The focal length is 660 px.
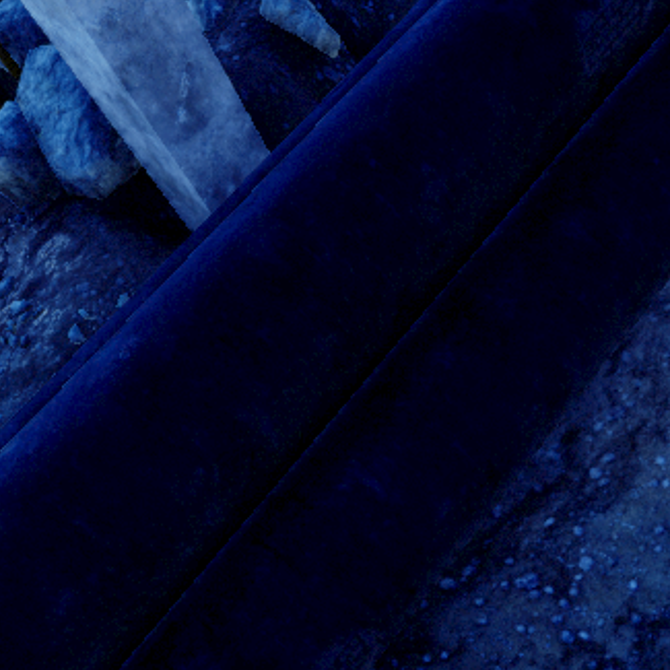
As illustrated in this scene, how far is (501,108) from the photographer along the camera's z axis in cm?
228

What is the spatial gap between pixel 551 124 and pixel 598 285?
570 mm

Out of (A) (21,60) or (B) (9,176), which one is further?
(A) (21,60)

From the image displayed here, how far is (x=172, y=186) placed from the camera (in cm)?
485

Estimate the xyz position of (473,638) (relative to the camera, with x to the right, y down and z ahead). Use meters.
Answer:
(0.60, 1.31, 2.65)

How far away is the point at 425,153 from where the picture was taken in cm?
216

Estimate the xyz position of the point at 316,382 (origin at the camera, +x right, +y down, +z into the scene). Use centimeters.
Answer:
(-5, 16, 201)

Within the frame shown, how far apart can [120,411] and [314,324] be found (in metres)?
0.60

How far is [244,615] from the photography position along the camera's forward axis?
1945 millimetres

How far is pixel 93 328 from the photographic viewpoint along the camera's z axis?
4.97 meters

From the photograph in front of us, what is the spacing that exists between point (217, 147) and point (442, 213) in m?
2.79

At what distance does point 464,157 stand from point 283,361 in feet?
2.89

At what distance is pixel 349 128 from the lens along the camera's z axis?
2.21 metres

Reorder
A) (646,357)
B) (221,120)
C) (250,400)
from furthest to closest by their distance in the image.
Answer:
(221,120) > (646,357) > (250,400)

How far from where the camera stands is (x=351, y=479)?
2.13 metres

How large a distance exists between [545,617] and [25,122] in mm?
5369

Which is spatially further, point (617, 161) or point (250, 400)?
point (617, 161)

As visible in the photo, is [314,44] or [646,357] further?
[314,44]

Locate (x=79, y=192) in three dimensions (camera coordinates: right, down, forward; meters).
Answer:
(-2.04, -1.08, 5.64)

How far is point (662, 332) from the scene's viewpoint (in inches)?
134

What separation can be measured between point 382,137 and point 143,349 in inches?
38.3

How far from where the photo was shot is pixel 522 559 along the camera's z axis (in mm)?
2871

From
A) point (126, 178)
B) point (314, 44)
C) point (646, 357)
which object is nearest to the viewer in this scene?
point (646, 357)
